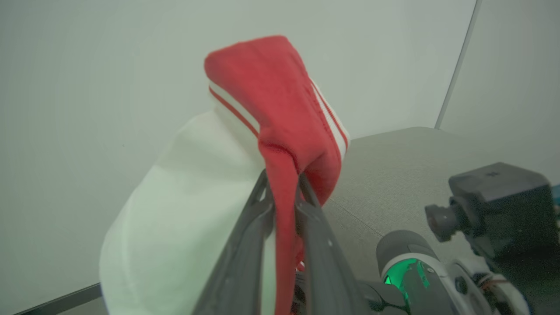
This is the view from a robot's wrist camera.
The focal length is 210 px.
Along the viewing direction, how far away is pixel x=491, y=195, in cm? 9.8 cm.
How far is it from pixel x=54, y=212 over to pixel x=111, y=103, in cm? 27.6 cm.
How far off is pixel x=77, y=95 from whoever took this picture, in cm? 40.1 cm.
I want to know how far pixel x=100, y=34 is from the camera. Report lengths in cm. 38.8 cm.
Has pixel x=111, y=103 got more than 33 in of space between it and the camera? No.
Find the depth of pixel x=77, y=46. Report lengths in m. 0.374 m.
